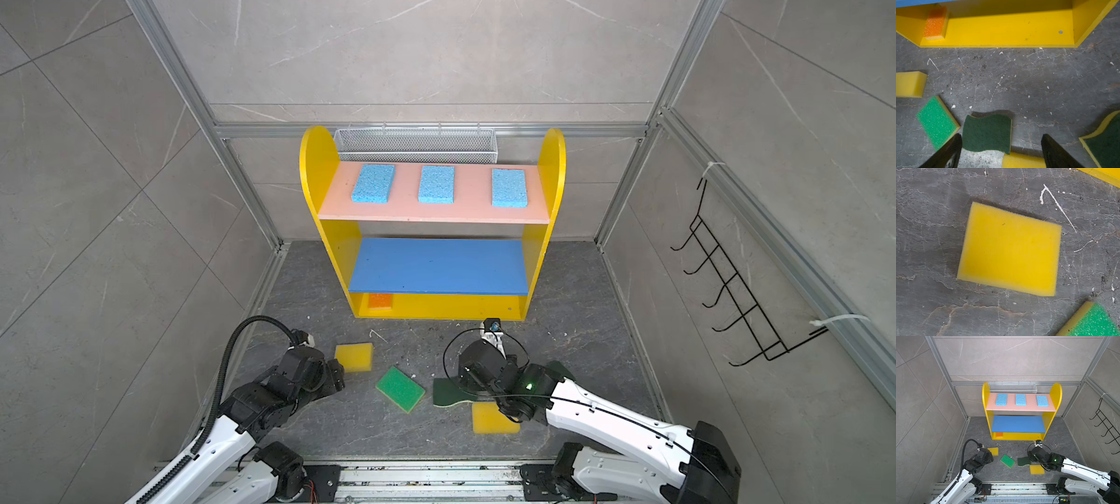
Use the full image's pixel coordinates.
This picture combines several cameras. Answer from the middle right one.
- estimated width of the yellow sponge at 1009,249 (cm): 9.8
